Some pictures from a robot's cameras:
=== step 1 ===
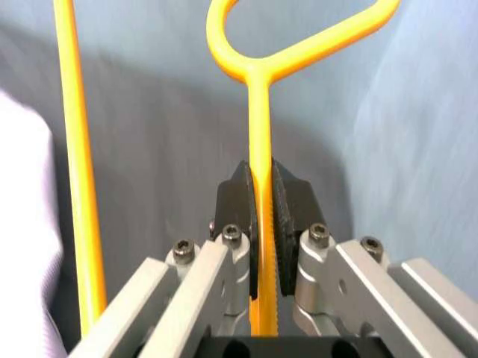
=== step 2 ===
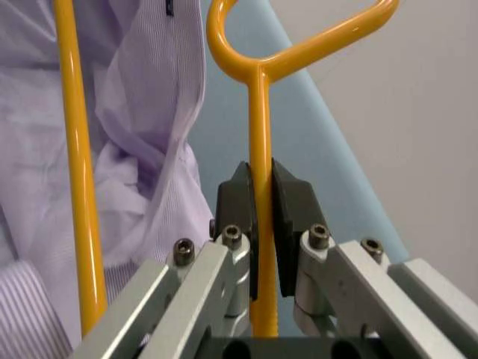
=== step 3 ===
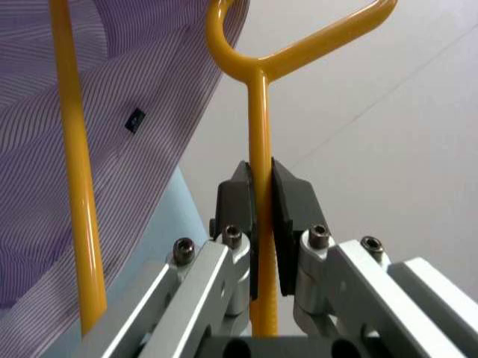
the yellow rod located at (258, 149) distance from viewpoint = 4.8 inches.
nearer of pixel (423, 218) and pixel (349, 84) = Pixel (423, 218).
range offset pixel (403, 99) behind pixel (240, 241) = 24.6 inches.
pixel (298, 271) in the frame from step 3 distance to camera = 3.5 inches.
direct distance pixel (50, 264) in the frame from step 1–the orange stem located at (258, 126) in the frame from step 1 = 7.8 inches.
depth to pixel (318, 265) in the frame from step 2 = 3.2 inches.
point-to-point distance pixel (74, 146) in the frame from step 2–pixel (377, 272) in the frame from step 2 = 5.3 inches.
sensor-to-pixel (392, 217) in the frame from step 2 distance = 24.0 inches.
